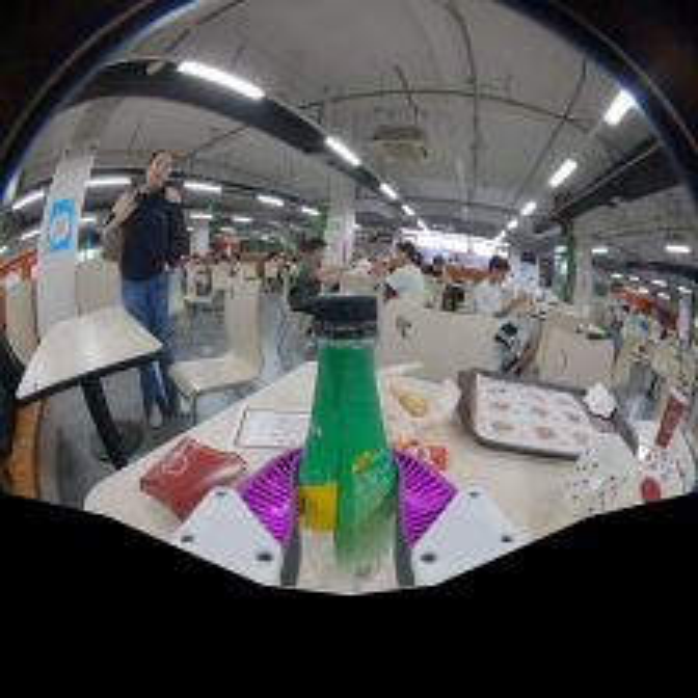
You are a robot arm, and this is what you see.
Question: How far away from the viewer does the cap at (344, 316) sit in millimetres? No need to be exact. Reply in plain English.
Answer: The z-distance from the camera to the cap at (344, 316) is 96mm.

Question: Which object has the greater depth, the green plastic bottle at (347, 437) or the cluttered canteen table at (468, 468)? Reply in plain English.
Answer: Between the cluttered canteen table at (468, 468) and the green plastic bottle at (347, 437), the one that lies farther from the camera is the cluttered canteen table.

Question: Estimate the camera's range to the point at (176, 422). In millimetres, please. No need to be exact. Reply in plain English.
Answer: The point at (176, 422) sits 1377mm from the camera.

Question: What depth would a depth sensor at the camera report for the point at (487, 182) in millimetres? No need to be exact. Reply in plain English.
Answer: The point at (487, 182) has a depth from the camera of 4810mm.

